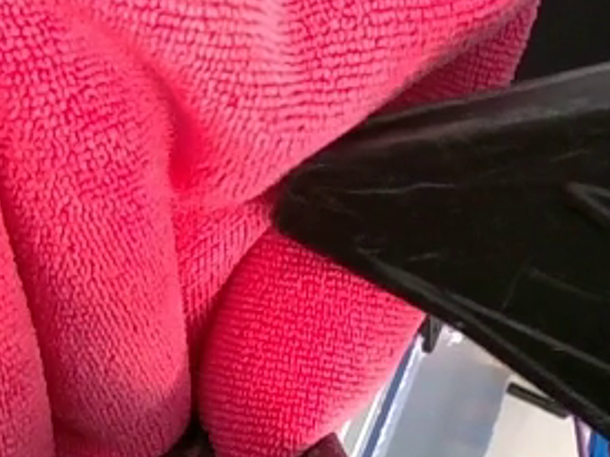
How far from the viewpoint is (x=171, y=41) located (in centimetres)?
9.2

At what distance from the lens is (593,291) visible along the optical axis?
0.335 ft

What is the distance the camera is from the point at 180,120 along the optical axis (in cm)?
10.2

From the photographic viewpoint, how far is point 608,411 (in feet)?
0.34

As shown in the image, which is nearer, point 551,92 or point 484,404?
point 551,92

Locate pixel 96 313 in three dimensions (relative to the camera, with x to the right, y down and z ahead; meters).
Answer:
(-0.026, 0.011, 0.108)

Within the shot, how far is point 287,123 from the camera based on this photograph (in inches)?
3.92

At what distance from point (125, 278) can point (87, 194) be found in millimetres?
12

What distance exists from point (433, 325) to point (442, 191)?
0.35m

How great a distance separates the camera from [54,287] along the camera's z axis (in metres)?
0.11

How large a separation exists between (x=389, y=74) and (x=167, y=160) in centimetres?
2.9

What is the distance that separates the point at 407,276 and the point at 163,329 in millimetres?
33

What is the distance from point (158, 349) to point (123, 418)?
0.038 feet

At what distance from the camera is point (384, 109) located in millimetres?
110

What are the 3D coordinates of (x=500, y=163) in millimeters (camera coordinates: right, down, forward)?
(22, -7, 97)

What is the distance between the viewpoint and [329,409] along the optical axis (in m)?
0.12

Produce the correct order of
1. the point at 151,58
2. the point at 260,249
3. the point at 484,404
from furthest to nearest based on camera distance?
the point at 484,404, the point at 260,249, the point at 151,58

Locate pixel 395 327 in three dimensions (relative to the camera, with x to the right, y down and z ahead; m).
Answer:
(0.013, 0.014, 0.123)

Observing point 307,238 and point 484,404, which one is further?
point 484,404

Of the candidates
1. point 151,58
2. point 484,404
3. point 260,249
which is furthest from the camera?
point 484,404

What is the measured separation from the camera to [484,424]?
864 mm

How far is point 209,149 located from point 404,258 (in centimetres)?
2.8
